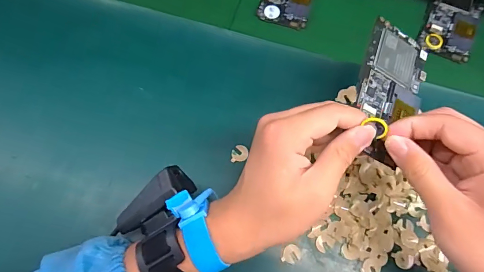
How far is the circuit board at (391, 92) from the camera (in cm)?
29.6
